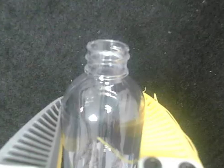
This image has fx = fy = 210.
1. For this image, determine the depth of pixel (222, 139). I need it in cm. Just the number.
16.5
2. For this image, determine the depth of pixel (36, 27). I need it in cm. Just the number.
11.8
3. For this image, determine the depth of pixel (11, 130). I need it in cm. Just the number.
14.4
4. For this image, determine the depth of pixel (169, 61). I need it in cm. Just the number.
13.5
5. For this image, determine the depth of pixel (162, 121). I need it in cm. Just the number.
10.5
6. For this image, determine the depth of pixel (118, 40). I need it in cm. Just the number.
12.4
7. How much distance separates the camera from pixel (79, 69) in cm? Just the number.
13.1
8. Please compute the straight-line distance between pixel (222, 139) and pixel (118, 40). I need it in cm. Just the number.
11.2
